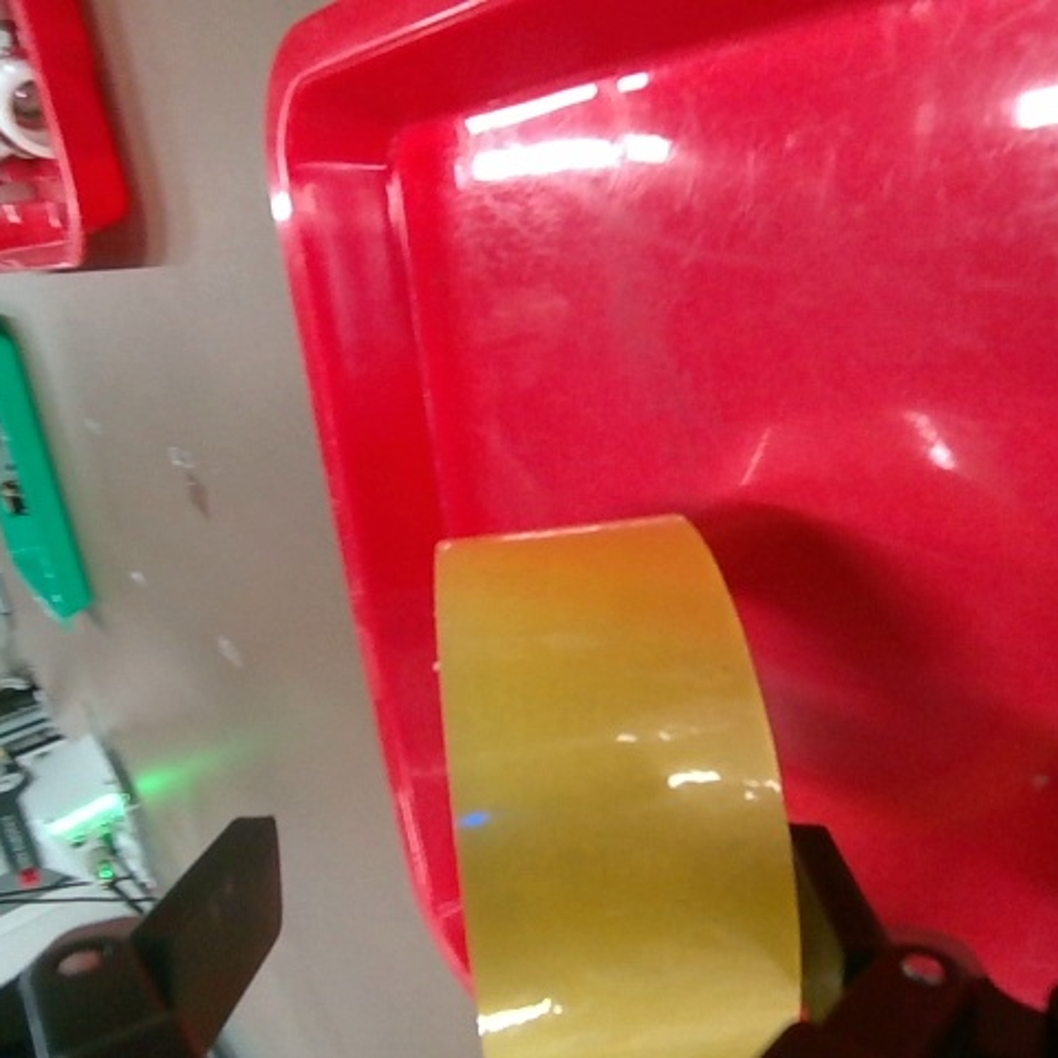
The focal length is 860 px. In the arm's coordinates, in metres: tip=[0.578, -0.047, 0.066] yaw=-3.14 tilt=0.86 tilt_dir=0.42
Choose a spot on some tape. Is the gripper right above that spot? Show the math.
Tape: pixel (600, 772)
Where the gripper would land: (754, 696)
Error right in the image: about 0.025 m, ignoring height (the point only appears left of the landing spot because of the viewpoint)
Error up in the image: about 0.037 m, ignoring height (the point only appears below the landing spot because of the viewpoint)
Image right, in the arm's axes = (cos(yaw), sin(yaw)) = (cos(-3.14), sin(-3.14)) = (-1.000, -0.002)
Image up, in the arm's axes = (-sin(yaw), cos(yaw)) = (0.002, -1.000)
Move = error right * image right + error up * image up = 0.025 * (-1.000, -0.002) + 0.037 * (0.002, -1.000) = (-0.025, -0.037) m
Goal = tip + move = (0.578, -0.047) + (-0.025, -0.037) = (0.553, -0.084) m
Length of the move = sqrt((-0.025)^2 + (-0.037)^2) = 0.045 m
Lined up (within 0.02 m)? 0.045 >= 0.02, so no
